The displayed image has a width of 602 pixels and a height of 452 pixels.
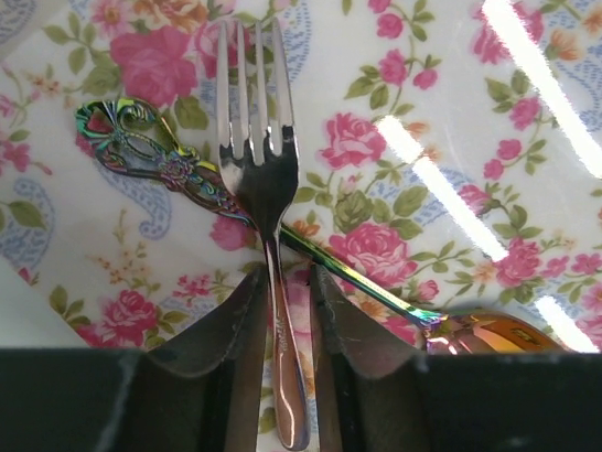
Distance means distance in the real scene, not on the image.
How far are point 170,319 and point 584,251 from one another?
0.151m

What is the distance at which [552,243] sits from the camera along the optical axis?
0.487 feet

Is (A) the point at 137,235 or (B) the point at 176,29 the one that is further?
(A) the point at 137,235

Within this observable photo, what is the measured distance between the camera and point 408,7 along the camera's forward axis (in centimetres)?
12.1

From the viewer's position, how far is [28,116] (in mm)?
135

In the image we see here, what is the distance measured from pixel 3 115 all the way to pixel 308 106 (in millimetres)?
97

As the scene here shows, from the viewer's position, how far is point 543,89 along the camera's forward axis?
12.9 cm

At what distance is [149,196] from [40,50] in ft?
0.177

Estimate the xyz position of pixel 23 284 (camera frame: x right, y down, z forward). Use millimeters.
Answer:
(-107, 23, 163)

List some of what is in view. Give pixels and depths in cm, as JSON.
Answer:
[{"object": "fork", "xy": [264, 178], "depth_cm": 12.8}, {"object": "spoon", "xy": [355, 275], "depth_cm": 15.3}]

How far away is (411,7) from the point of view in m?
0.121

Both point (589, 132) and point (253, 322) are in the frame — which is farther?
point (589, 132)

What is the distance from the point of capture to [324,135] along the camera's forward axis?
0.442 feet

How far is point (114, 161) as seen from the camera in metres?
0.139

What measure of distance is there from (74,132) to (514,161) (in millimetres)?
141

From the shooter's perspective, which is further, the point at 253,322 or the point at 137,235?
the point at 137,235

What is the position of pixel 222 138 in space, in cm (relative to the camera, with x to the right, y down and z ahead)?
(-2.4, -2.6, 12.8)

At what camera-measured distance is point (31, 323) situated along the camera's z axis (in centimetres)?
16.9
